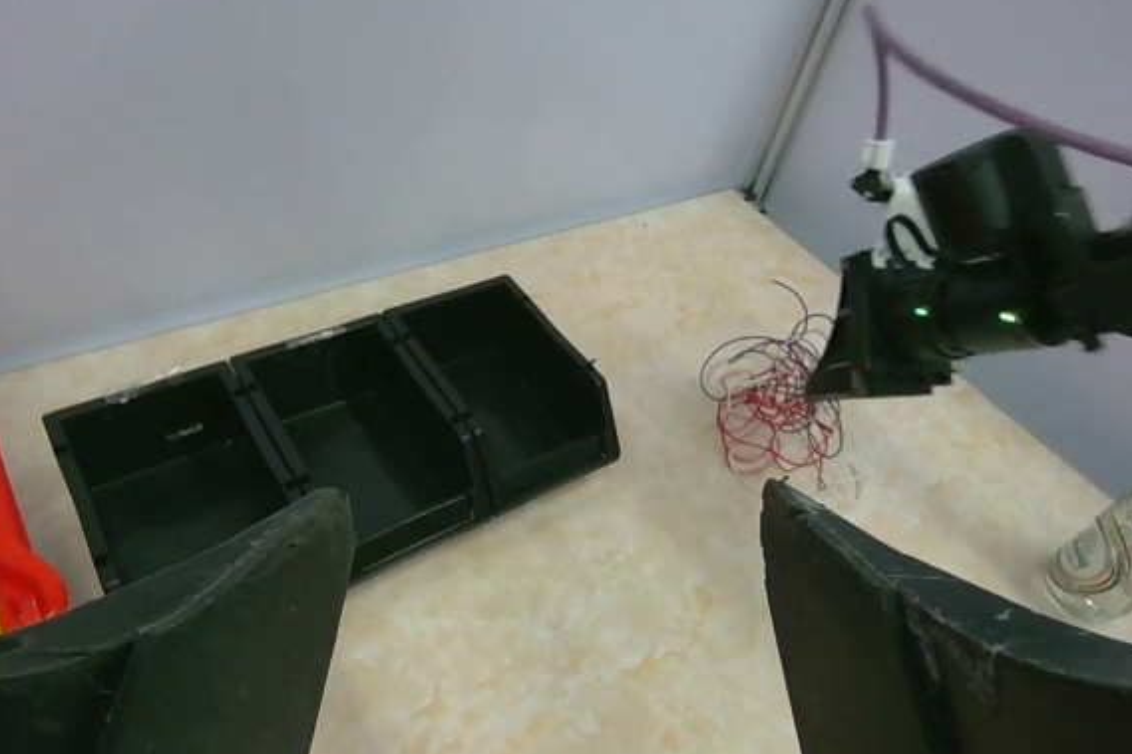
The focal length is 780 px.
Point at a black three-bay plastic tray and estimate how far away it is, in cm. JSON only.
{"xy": [442, 408], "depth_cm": 55.7}
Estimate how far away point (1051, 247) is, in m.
0.40
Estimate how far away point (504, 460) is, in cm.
62.9
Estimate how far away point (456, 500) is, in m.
0.55
